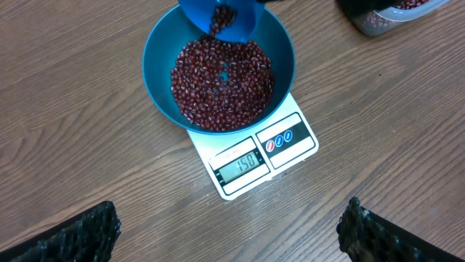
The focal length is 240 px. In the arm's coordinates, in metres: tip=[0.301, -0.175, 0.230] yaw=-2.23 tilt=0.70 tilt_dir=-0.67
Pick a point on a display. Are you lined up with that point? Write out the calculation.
Display: pixel (237, 167)
Going straight down, the gripper lands at: (230, 197)
Offset right in the picture ≈ 0.009 m
Offset up in the picture ≈ 0.039 m
Picture right, in the arm's axes = (cos(yaw), sin(yaw)) = (cos(-2.23), sin(-2.23)) = (-0.612, -0.790)
Picture up, in the arm's axes = (-sin(yaw), cos(yaw)) = (0.790, -0.612)
Move = offset right · picture right + offset up · picture up = 0.009 · (-0.612, -0.790) + 0.039 · (0.790, -0.612) = (0.025, -0.031) m
Target = tip + move = (0.301, -0.175) + (0.025, -0.031) = (0.326, -0.206) m
Length of the move = √(0.025² + (-0.031)²) = 0.040 m
Lined up (within 0.02 m)? 0.040 ≥ 0.02, so no
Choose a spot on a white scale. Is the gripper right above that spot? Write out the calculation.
White scale: pixel (248, 156)
Going straight down, the gripper lands at: (230, 197)
Offset right in the picture ≈ 0.023 m
Offset up in the picture ≈ 0.055 m
Picture right, in the arm's axes = (cos(yaw), sin(yaw)) = (cos(-2.23), sin(-2.23)) = (-0.612, -0.790)
Picture up, in the arm's axes = (-sin(yaw), cos(yaw)) = (0.790, -0.612)
Move = offset right · picture right + offset up · picture up = 0.023 · (-0.612, -0.790) + 0.055 · (0.790, -0.612) = (0.029, -0.052) m
Target = tip + move = (0.301, -0.175) + (0.029, -0.052) = (0.330, -0.227) m
Length of the move = √(0.029² + (-0.052)²) = 0.060 m
Lined up (within 0.02 m)? 0.060 ≥ 0.02, so no
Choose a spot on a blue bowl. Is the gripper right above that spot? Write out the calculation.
Blue bowl: pixel (175, 31)
Going straight down, the gripper lands at: (230, 197)
Offset right in the picture ≈ -0.072 m
Offset up in the picture ≈ 0.200 m
Picture right, in the arm's axes = (cos(yaw), sin(yaw)) = (cos(-2.23), sin(-2.23)) = (-0.612, -0.790)
Picture up, in the arm's axes = (-sin(yaw), cos(yaw)) = (0.790, -0.612)
Move = offset right · picture right + offset up · picture up = -0.072 · (-0.612, -0.790) + 0.200 · (0.790, -0.612) = (0.202, -0.066) m
Target = tip + move = (0.301, -0.175) + (0.202, -0.066) = (0.503, -0.241) m
Length of the move = √(0.202² + (-0.066)²) = 0.213 m
Lined up (within 0.02 m)? 0.213 ≥ 0.02, so no
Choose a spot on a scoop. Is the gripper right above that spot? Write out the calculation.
Scoop: pixel (200, 20)
Going straight down, the gripper lands at: (230, 197)
Offset right in the picture ≈ -0.036 m
Offset up in the picture ≈ 0.193 m
Picture right, in the arm's axes = (cos(yaw), sin(yaw)) = (cos(-2.23), sin(-2.23)) = (-0.612, -0.790)
Picture up, in the arm's axes = (-sin(yaw), cos(yaw)) = (0.790, -0.612)
Move = offset right · picture right + offset up · picture up = -0.036 · (-0.612, -0.790) + 0.193 · (0.790, -0.612) = (0.175, -0.090) m
Target = tip + move = (0.301, -0.175) + (0.175, -0.090) = (0.476, -0.265) m
Length of the move = √(0.175² + (-0.090)²) = 0.197 m
Lined up (within 0.02 m)? 0.197 ≥ 0.02, so no
